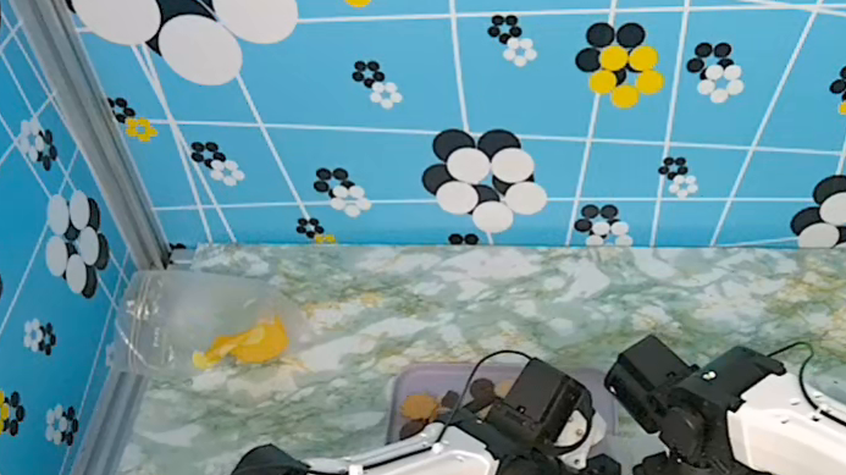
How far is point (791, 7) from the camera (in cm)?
99.5
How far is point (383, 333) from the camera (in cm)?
114.9
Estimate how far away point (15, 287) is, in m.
0.96
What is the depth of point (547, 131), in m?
1.13
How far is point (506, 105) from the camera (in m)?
1.09
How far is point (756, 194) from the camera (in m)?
1.19
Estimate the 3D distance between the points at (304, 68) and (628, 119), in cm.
39.1
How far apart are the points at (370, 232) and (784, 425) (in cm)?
77.5
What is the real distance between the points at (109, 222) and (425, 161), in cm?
42.0
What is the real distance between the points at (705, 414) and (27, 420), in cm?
74.5
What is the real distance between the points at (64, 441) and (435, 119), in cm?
58.3
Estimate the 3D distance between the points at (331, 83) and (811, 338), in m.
0.67
